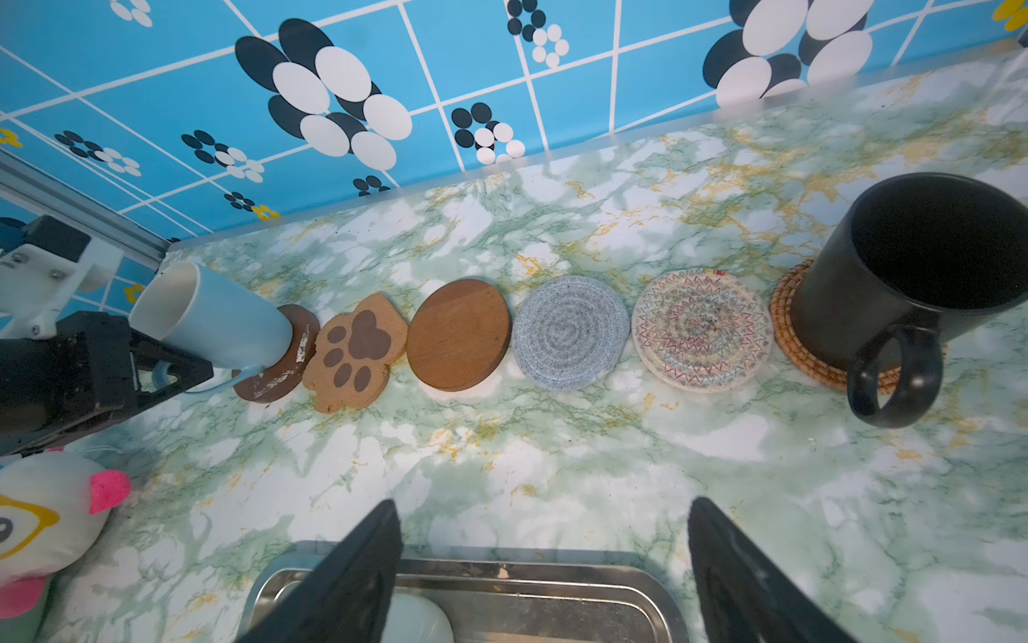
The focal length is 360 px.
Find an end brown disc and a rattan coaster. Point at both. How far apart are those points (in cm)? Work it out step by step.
End brown disc: at (458, 338), depth ≈ 35.2 cm
Rattan coaster: at (826, 373), depth ≈ 26.1 cm
Offset in the image plane ≈ 28.6 cm
Depth offset = 35.2 - 26.1 = 9.1 cm
Distance = √(offset in the image plane² + depth offset²) = √(28.6² + 9.1²) = 30.0 cm
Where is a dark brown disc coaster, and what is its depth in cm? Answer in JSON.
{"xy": [265, 387], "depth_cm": 39.6}
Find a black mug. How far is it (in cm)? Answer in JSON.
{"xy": [919, 269], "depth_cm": 24.0}
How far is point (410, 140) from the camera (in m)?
0.470
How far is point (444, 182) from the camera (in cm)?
47.9
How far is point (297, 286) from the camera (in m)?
0.469
